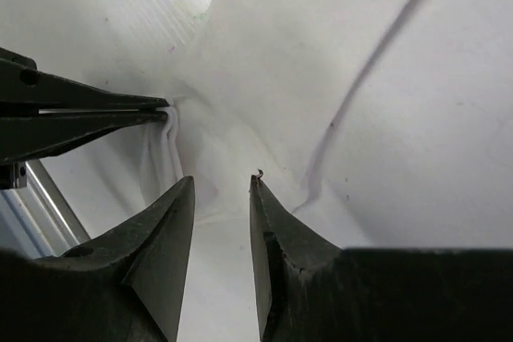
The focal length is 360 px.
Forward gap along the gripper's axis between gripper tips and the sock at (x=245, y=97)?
That'd be 7.0 centimeters.
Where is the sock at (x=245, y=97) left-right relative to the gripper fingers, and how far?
It comes to 1.1 centimeters to the right.
